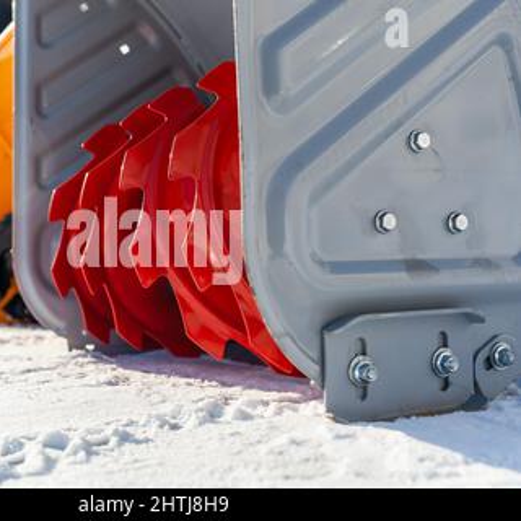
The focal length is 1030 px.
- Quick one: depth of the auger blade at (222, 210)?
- 111.8 cm
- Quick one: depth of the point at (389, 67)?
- 102.5 cm
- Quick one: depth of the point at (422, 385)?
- 101.6 cm
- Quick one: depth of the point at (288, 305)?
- 98.6 cm
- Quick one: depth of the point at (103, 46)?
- 151.4 cm
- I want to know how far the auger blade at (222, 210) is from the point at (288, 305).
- 17.3 cm
